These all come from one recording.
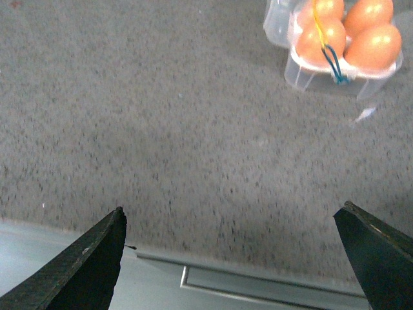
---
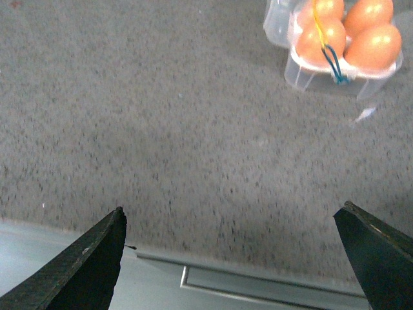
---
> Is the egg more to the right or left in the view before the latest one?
right
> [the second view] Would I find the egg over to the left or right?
right
